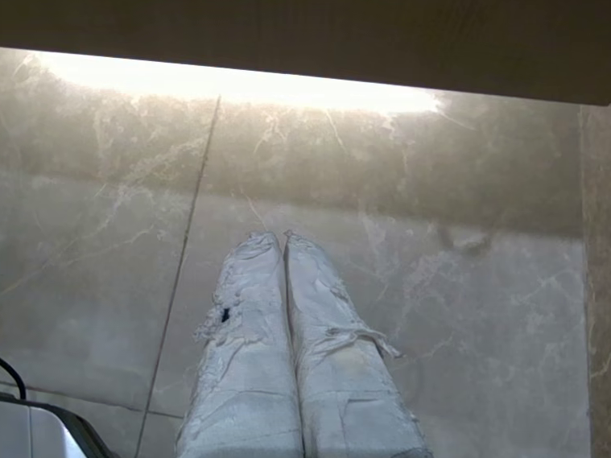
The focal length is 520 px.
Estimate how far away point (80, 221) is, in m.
0.794
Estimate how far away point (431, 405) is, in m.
0.673
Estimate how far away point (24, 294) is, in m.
0.762
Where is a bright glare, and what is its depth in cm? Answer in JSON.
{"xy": [142, 77], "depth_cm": 87.5}
